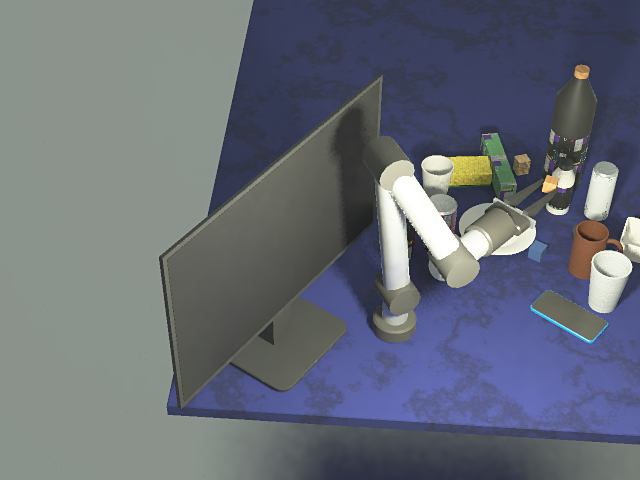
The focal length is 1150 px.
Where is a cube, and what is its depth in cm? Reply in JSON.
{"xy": [537, 251], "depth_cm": 243.4}
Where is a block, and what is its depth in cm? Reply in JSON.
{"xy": [521, 164], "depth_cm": 263.3}
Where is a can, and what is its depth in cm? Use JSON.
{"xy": [600, 191], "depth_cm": 248.0}
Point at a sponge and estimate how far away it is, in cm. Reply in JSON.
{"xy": [471, 172], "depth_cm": 259.9}
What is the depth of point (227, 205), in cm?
187.2
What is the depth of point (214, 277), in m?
1.94
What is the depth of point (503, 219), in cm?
209.2
